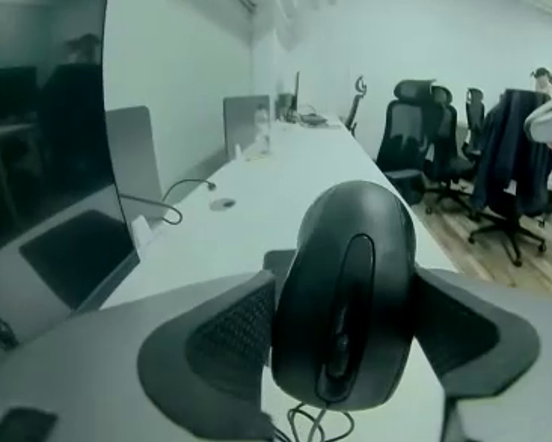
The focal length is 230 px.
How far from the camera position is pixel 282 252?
43.1 centimetres

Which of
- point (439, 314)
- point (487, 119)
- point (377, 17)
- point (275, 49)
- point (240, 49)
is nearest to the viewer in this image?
point (439, 314)

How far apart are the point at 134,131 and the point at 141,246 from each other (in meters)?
0.216

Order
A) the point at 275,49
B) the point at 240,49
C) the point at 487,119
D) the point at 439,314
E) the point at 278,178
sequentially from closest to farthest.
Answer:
1. the point at 439,314
2. the point at 278,178
3. the point at 487,119
4. the point at 240,49
5. the point at 275,49

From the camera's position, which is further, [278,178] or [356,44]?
[356,44]

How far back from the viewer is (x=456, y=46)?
1.762 m

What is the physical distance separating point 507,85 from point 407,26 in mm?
1874

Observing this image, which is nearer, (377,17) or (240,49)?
(240,49)

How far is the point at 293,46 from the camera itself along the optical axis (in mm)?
2273

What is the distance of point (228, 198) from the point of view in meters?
0.643

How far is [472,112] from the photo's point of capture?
5.665 ft

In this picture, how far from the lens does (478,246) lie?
133.8 cm

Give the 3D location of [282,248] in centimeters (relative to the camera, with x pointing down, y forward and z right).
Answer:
(5.1, 44.7, 1.2)

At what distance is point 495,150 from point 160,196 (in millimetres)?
1646

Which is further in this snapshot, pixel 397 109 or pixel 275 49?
pixel 275 49

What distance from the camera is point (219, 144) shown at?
1.377 m

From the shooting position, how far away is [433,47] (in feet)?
6.117

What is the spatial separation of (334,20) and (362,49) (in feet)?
1.721

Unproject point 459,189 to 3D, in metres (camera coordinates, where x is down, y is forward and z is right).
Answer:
(-0.228, 1.825, 1.832)

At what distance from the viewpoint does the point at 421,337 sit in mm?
101

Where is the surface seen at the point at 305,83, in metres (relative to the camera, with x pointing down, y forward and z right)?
(-1.691, 2.481, 0.301)

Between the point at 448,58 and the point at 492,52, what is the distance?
2.651 feet

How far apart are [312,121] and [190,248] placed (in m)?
1.766
